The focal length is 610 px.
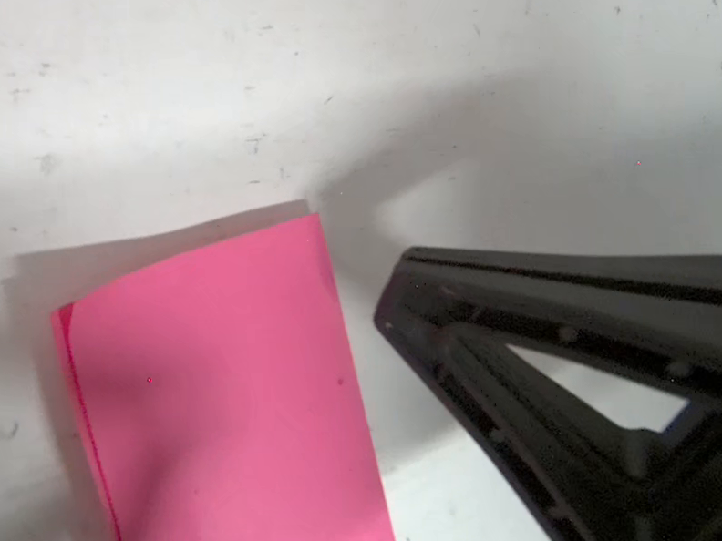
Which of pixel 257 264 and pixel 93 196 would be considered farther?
pixel 257 264

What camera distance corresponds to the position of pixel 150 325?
122mm

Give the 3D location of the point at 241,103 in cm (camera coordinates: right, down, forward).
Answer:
(-2.7, -3.6, 14.0)

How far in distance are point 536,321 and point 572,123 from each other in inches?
5.12

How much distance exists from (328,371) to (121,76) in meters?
0.082

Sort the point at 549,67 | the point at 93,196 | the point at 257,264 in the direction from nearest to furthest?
the point at 93,196
the point at 257,264
the point at 549,67

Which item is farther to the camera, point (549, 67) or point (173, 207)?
point (549, 67)

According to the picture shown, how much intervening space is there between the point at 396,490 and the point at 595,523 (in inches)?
2.06

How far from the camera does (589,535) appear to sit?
0.433 feet

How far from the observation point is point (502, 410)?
0.455 feet

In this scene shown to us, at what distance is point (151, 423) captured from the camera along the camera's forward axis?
0.122 metres

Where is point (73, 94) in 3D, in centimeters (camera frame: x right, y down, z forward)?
(-5.5, -3.3, 11.0)

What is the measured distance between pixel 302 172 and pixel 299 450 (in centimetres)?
6.2

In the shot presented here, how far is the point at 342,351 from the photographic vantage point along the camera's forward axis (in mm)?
159

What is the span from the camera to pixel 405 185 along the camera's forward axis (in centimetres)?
17.9

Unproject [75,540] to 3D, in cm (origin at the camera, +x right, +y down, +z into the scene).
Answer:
(-5.4, 5.0, 11.1)

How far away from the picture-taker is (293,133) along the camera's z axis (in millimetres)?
151

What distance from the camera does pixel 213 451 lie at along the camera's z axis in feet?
0.435

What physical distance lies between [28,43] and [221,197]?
0.168ft

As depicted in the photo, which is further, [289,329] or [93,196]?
[289,329]

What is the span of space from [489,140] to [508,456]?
0.099 meters

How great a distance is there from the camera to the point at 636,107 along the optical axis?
274mm

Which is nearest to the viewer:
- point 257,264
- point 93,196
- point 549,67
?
point 93,196
